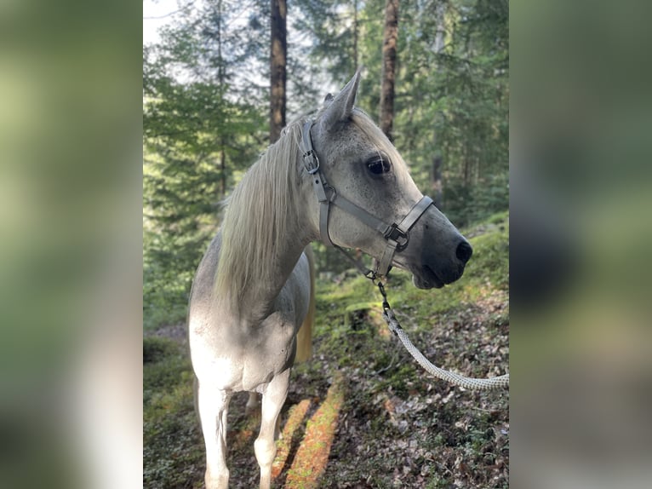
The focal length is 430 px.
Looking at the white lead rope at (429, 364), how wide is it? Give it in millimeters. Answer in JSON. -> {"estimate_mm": 21}
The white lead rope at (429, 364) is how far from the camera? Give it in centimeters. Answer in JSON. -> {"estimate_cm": 107}
